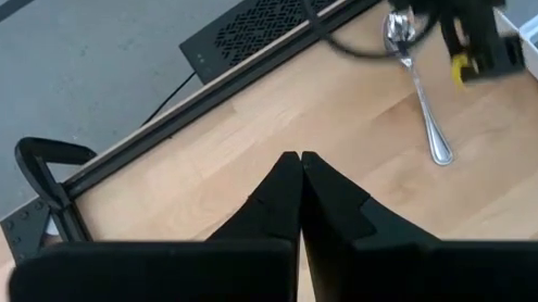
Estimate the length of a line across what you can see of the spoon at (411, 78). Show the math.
Real size ≈ 18.2 cm
Edges: (392, 14), (438, 164)
Size in the image = sqrt((438 - 392)^2 + (164 - 14)^2) = 157 px
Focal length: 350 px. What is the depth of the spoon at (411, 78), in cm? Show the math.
Depth = focal length * real size / size in the image = 350 * 18.2 / 157 = 40.6 cm
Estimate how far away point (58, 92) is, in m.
1.411
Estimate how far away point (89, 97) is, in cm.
139.1
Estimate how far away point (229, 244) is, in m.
0.035
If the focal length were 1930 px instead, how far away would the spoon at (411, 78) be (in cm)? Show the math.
Depth = focal length * real size / size in the image = 1930 * 18.2 / 157 = 223.7 cm
